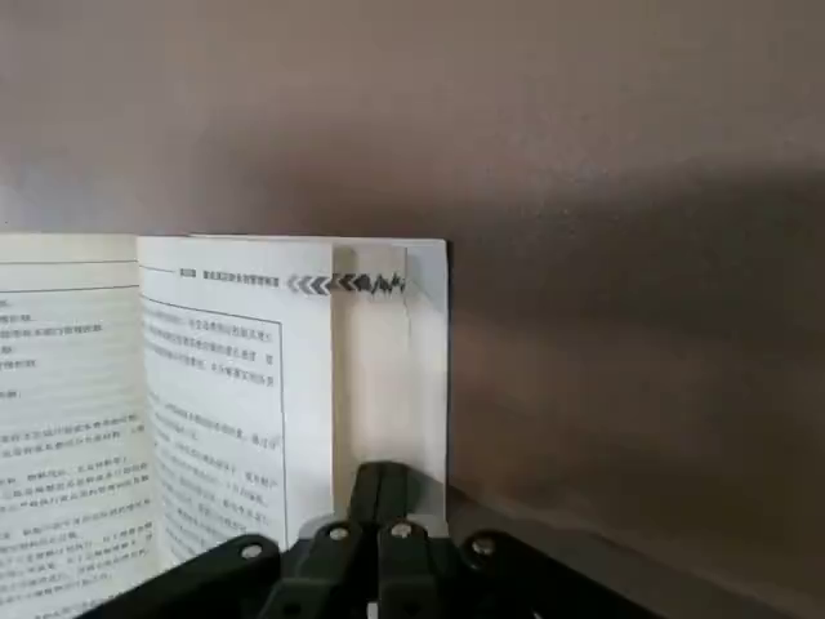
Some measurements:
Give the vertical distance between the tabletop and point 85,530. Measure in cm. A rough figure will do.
About 6 cm.

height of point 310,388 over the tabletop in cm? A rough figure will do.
About 2 cm.

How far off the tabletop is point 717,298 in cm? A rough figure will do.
About 0 cm.

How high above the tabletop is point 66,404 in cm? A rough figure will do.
About 6 cm.

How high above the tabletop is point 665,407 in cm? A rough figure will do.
About 0 cm.

